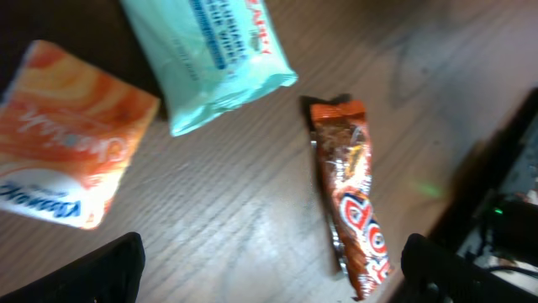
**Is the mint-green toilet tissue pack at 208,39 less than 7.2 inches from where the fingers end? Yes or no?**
Yes.

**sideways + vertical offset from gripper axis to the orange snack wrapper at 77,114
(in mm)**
Move the gripper 82 millimetres to the left and 35 millimetres up.

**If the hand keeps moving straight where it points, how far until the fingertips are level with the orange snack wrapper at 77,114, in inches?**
Roughly 1.6 inches ahead of the tips.

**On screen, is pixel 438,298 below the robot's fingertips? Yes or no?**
Yes.

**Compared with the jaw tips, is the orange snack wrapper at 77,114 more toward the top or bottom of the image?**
The orange snack wrapper at 77,114 is nearer the top of the image than the jaw tips.

